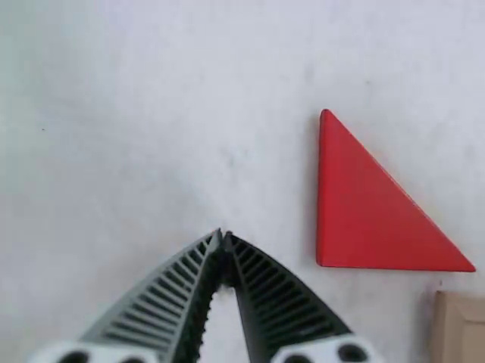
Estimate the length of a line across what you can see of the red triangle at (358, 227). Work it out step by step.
Real span ≈ 4.6 cm
Opposite edges: (319, 264), (401, 188)
Span in pixels = √((401 - 319)² + (264 - 188)²) = 112 px
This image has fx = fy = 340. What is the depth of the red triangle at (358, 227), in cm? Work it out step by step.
Depth = focal length · real span / span in pixels = 340 · 4.6 / 112 = 14.0 cm
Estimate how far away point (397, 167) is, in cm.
15.2
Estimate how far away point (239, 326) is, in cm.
14.2
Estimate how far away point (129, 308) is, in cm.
8.9
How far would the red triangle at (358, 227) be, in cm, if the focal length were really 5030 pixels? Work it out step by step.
Depth = focal length · real span / span in pixels = 5030 · 4.6 / 112 = 206.6 cm
